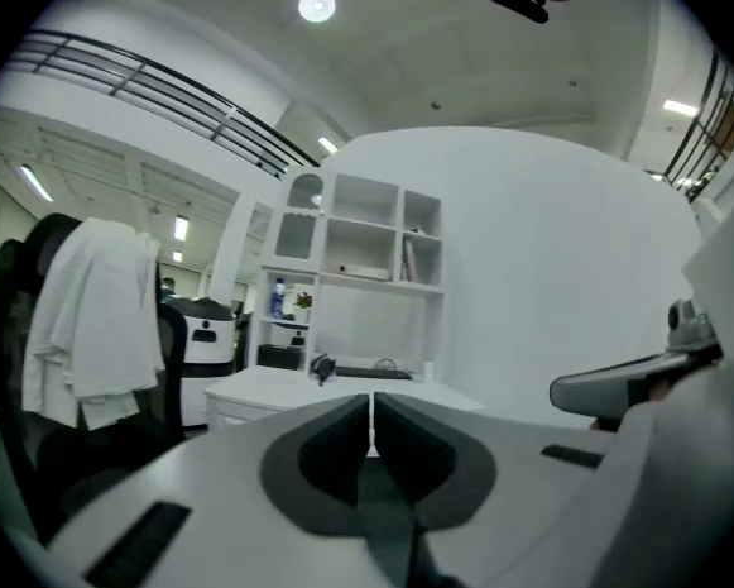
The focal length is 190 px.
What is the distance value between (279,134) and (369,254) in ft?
9.366

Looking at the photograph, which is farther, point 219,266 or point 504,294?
point 219,266

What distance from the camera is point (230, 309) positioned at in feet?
3.980

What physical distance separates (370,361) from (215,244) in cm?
420.6

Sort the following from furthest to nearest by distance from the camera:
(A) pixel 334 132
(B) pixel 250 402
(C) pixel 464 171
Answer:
(A) pixel 334 132 → (C) pixel 464 171 → (B) pixel 250 402

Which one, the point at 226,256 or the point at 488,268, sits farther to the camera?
the point at 226,256

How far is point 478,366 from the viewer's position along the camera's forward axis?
1.037 metres

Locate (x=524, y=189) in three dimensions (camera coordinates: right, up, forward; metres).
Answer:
(1.151, 0.786, 1.066)

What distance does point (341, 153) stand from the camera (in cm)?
257.7

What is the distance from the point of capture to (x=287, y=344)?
4.962ft

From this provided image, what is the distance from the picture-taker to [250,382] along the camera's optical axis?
2.038 feet

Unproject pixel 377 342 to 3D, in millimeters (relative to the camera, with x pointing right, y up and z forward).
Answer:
(79, -379, 1468)

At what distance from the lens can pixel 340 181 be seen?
1.094 m

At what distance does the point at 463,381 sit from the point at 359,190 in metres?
1.393

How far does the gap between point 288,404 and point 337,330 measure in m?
1.194

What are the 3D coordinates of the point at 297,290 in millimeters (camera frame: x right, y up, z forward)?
(-369, 22, 981)

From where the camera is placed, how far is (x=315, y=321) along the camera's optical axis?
3.126ft

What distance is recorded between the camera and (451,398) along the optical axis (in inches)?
27.61

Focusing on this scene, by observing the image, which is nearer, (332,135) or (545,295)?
(545,295)

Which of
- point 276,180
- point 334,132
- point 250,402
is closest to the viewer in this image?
point 250,402

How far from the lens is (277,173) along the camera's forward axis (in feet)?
8.032

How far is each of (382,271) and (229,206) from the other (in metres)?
2.886

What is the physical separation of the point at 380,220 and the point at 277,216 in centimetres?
69.1
